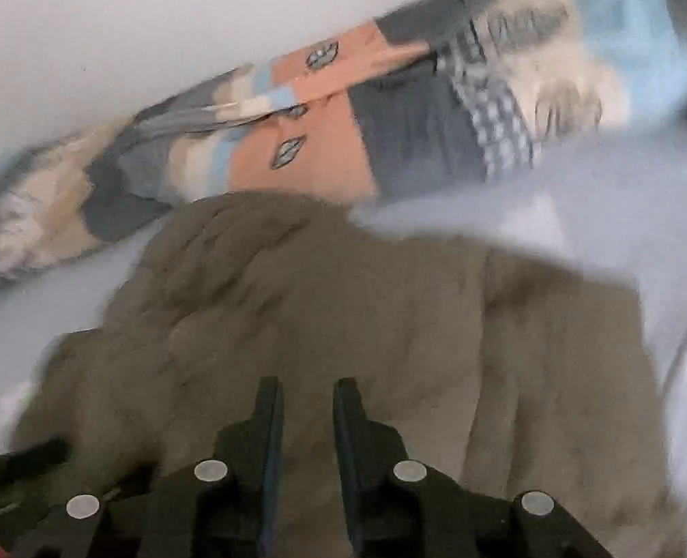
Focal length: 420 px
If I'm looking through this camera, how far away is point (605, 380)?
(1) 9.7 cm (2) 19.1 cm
(2) 19.1 cm
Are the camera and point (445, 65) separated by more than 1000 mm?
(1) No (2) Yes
(1) No
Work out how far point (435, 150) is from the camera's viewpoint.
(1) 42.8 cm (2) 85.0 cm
(1) 42.8 cm
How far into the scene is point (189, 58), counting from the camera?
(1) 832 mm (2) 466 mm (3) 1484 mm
(1) 832 mm
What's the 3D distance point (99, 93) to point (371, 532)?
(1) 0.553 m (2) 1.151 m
(2) 1.151 m
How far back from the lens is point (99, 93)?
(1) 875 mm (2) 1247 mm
(1) 875 mm
